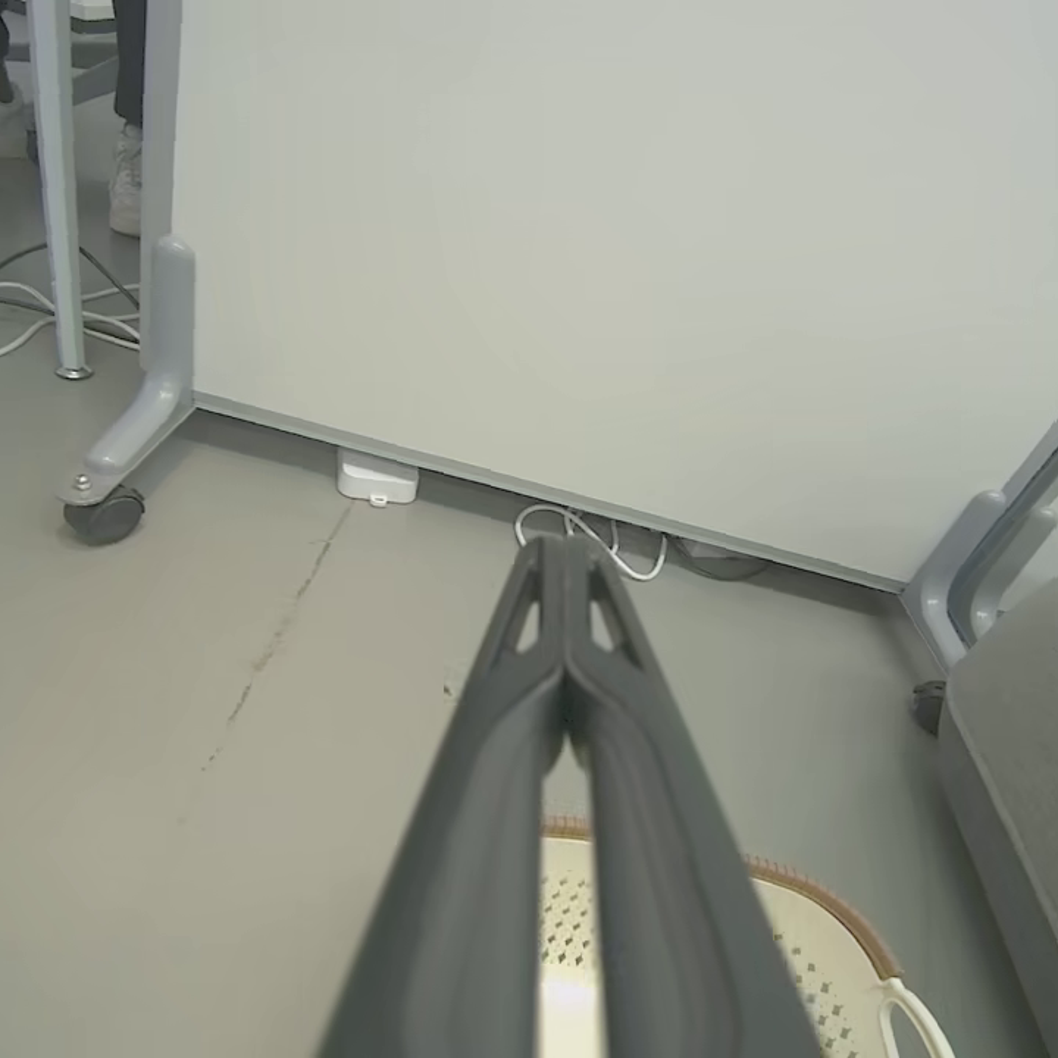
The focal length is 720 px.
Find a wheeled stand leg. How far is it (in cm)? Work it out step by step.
Position in the image: (105, 504)
Edge pixels: (91, 543), (194, 268)
Size in the image = sqrt((194 - 91)^2 + (543 - 268)^2) = 294 px
Real size ≈ 29.6 cm
Depth = focal length * real size / size in the image = 720 * 29.6 / 294 = 72.5 cm
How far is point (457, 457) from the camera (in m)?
0.854
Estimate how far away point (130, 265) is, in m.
1.176
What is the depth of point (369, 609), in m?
0.733
